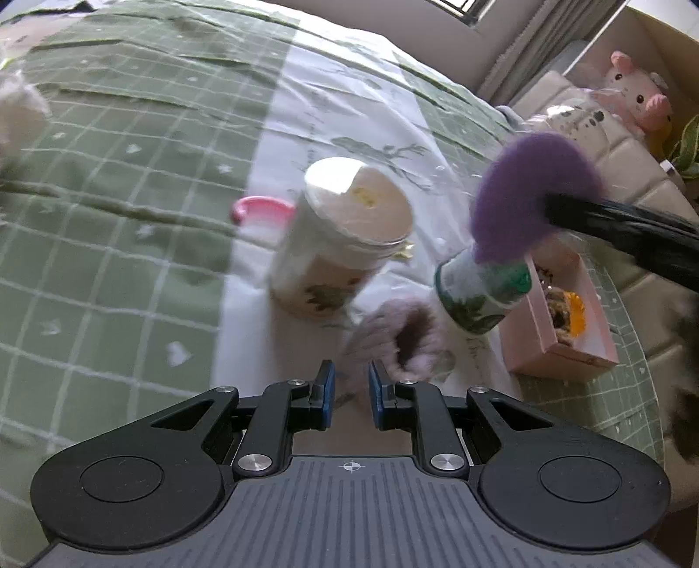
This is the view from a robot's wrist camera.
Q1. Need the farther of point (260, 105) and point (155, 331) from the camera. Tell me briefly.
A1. Comparing point (260, 105) with point (155, 331), the object at greater depth is point (260, 105).

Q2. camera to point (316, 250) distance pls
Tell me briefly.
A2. The range from the camera to point (316, 250) is 19.3 centimetres.

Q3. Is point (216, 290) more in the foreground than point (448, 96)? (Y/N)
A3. Y

